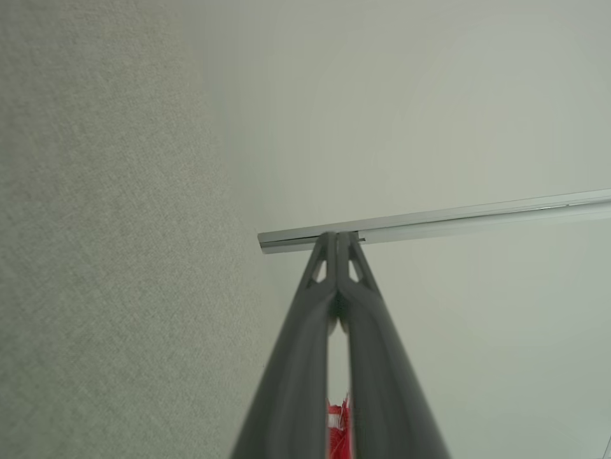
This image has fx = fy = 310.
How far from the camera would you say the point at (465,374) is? The camera's distance to the point at (465,374) comes out to 89.3 centimetres.
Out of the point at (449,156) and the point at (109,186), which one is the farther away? From the camera's viewpoint, the farther of the point at (449,156) and the point at (109,186) is the point at (449,156).
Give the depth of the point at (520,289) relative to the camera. In this image, the depth of the point at (520,289) is roughly 74.6 centimetres.
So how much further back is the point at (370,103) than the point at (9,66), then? Behind the point at (9,66), at a greater camera distance, sits the point at (370,103), by 45.1 centimetres.
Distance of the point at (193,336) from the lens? From where the picture was taken, the point at (193,336) is about 26.6 centimetres away.
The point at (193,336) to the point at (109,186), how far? The point at (193,336) and the point at (109,186) sit about 13.1 centimetres from each other.
